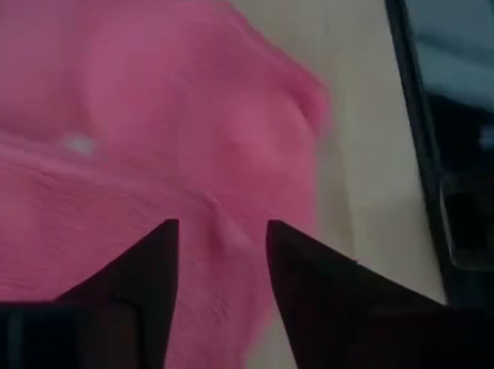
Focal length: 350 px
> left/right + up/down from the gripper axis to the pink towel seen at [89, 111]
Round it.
The alignment correction needed for the pink towel seen at [89, 111] in gripper coordinates is 6 cm to the left and 3 cm up.
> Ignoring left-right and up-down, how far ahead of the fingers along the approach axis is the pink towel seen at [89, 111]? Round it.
Around 6 cm to go.
